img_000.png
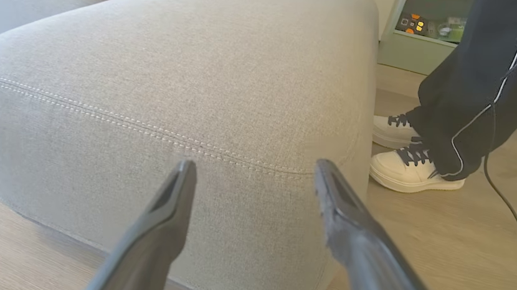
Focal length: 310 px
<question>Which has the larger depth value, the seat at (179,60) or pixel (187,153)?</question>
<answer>The seat at (179,60)</answer>
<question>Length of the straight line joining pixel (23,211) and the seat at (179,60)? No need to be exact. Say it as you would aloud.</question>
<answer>Thirty-four centimetres</answer>
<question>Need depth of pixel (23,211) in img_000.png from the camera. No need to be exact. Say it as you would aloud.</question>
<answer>Forty-six centimetres</answer>
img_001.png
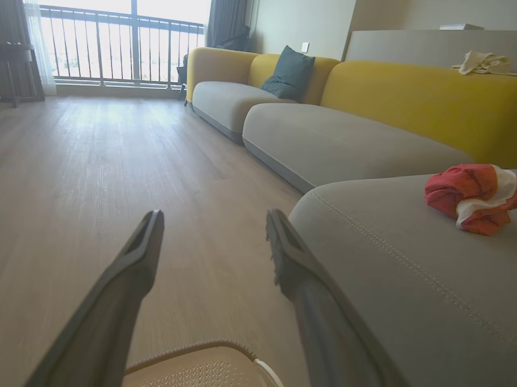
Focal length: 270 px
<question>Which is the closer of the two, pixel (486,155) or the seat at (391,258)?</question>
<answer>The seat at (391,258)</answer>
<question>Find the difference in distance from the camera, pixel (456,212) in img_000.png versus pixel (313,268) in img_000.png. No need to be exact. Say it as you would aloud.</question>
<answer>Forty-one centimetres</answer>
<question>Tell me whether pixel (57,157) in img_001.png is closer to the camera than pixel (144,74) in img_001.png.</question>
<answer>Yes</answer>
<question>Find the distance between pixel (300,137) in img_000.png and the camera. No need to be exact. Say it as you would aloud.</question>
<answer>Thirty-two centimetres</answer>
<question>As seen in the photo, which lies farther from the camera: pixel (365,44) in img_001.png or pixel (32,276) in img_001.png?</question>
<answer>Pixel (365,44) in img_001.png</answer>
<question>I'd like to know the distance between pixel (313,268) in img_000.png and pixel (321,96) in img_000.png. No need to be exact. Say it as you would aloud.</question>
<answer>Twenty centimetres</answer>
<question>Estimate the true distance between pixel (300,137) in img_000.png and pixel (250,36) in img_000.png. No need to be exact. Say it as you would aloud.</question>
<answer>Twenty-one centimetres</answer>
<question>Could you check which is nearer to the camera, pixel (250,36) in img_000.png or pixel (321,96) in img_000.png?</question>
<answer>Pixel (321,96) in img_000.png</answer>
